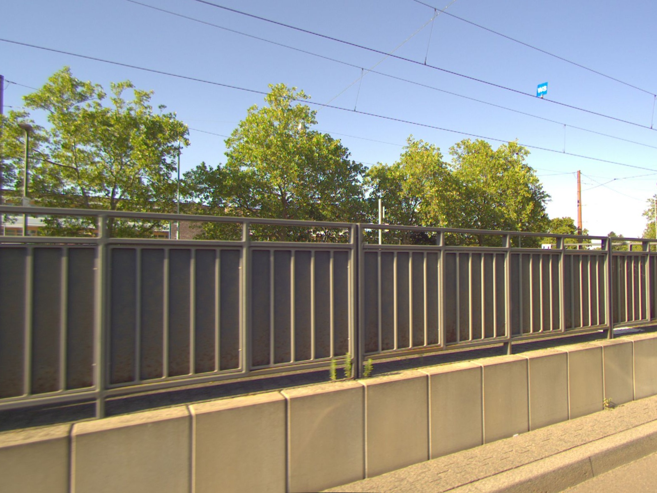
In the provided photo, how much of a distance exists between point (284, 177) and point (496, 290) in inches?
1076

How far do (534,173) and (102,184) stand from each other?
121 ft

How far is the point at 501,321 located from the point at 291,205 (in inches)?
1060

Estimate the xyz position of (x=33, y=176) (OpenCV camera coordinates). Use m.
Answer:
(-17.19, -3.96, 24.09)

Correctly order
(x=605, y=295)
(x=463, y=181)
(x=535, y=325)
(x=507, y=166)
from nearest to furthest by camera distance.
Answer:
(x=535, y=325)
(x=605, y=295)
(x=507, y=166)
(x=463, y=181)

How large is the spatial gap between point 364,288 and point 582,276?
2352 millimetres

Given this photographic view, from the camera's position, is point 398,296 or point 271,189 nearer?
point 398,296

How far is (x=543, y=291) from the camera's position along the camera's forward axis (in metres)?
3.46

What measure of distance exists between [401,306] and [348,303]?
0.41m

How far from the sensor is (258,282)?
2289 millimetres

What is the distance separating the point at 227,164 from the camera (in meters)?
31.1

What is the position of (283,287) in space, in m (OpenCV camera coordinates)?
(-0.26, 0.23, 2.40)

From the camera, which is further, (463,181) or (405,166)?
(463,181)

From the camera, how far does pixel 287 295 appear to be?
7.91 ft

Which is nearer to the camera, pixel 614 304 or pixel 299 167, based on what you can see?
pixel 614 304

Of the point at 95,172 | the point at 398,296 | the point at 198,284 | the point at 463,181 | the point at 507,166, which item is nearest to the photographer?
the point at 198,284

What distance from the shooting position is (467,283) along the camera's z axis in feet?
10.1

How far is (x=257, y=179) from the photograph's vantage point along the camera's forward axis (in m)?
27.2

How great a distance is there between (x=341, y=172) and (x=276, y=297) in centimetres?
2860

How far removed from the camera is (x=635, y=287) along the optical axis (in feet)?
13.6

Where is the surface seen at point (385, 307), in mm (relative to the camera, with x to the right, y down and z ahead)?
(383, 394, 2710)

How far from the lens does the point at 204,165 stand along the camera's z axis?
29.9m

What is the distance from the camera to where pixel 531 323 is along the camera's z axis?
11.2ft
